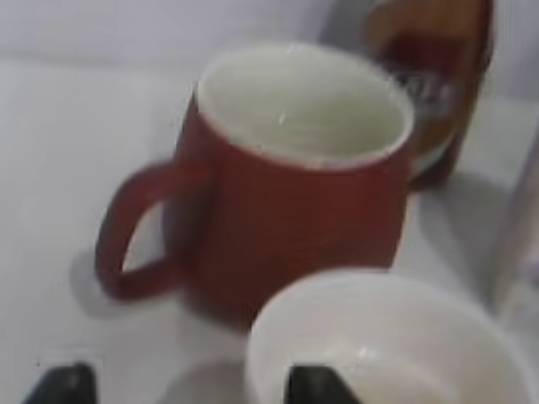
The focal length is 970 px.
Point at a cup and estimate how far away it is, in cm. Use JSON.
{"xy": [282, 187], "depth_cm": 31.4}
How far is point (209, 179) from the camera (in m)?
0.328
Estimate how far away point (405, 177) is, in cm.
33.3
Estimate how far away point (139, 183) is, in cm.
32.0
